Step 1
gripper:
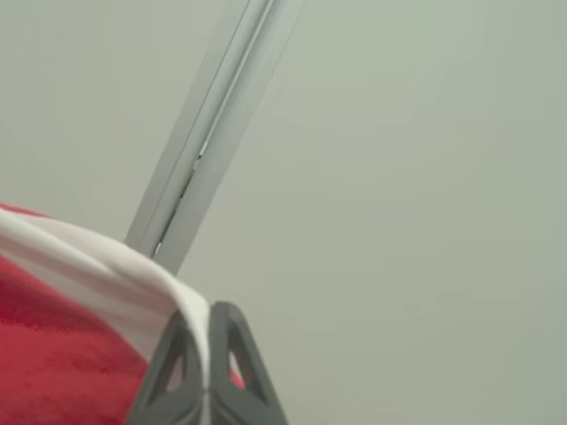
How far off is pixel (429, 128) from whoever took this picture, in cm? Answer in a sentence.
In camera coordinates, pixel (429, 128) has a depth of 60.2 cm.

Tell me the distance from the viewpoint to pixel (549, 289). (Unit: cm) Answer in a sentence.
The estimated depth of pixel (549, 289) from the camera is 58.9 cm.

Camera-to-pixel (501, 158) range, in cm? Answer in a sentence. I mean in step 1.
The distance from the camera to pixel (501, 158) is 59.9 cm.

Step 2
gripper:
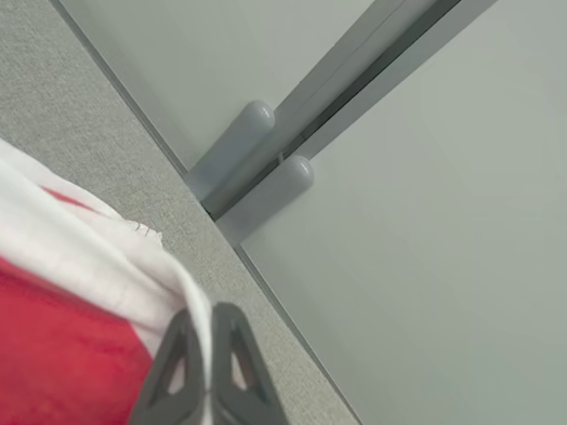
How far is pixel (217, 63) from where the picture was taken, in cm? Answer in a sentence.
The estimated depth of pixel (217, 63) from the camera is 60.7 cm.

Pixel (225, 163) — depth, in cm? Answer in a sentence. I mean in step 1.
By my estimate, pixel (225, 163) is 59.8 cm from the camera.

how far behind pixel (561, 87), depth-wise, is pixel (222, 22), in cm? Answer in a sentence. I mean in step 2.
Depth-wise, pixel (222, 22) exceeds pixel (561, 87) by 14.4 cm.

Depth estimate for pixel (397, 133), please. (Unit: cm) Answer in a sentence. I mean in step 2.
Pixel (397, 133) appears at a camera distance of 52.4 cm.

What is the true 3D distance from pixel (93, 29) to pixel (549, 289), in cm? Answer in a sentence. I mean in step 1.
Going straight from pixel (93, 29) to pixel (549, 289) covers 56.5 cm.

